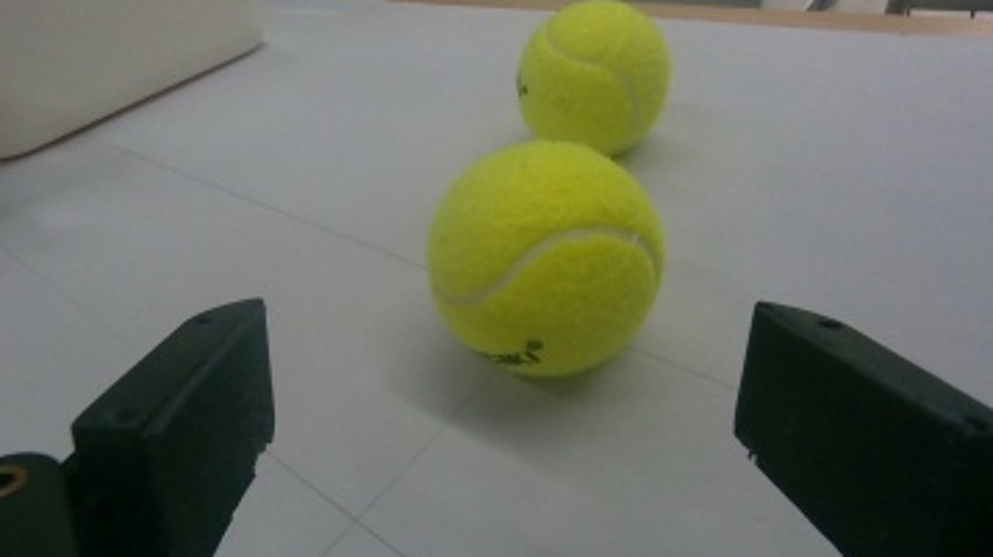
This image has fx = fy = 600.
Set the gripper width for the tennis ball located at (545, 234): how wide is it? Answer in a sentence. Side to side, the width of the tennis ball located at (545, 234) is about 6.1 centimeters.
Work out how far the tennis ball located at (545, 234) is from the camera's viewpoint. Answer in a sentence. The tennis ball located at (545, 234) appears at a camera distance of 14.5 centimeters.
